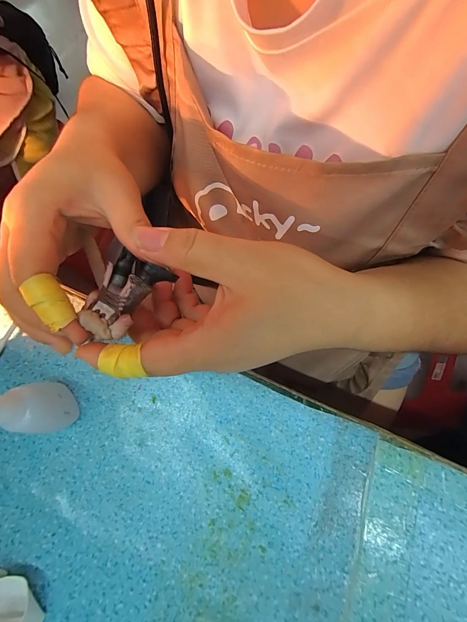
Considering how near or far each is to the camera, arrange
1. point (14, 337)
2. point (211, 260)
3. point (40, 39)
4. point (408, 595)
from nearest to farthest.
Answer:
point (211, 260), point (408, 595), point (14, 337), point (40, 39)

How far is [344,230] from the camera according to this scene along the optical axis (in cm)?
17.7

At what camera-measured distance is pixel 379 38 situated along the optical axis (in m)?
0.129

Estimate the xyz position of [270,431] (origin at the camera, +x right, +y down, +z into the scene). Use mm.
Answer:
(28, 88, 199)

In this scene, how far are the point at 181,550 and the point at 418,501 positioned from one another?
0.531ft

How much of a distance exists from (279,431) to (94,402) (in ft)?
0.463

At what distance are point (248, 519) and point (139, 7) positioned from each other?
0.351 meters

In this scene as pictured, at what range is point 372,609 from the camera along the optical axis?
16.8 centimetres

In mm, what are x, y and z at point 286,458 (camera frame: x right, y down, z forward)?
(38, 105, 194)

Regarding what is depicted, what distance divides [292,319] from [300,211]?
8.3 cm

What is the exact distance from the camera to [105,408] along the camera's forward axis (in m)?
0.204

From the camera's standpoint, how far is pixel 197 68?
7.10 inches

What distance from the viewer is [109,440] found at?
0.646 ft

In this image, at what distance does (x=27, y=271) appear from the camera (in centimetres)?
13.0

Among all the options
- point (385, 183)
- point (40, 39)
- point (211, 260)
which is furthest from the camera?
point (40, 39)

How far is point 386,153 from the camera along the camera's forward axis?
5.81 inches

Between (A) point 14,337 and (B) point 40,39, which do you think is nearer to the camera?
(A) point 14,337

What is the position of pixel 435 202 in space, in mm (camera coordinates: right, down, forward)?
(117, -63, 157)

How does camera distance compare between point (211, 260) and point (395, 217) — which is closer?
point (211, 260)

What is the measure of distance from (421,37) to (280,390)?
8.20 inches

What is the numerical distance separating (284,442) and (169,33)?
294 millimetres

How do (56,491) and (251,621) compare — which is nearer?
(251,621)

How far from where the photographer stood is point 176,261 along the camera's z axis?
126 mm
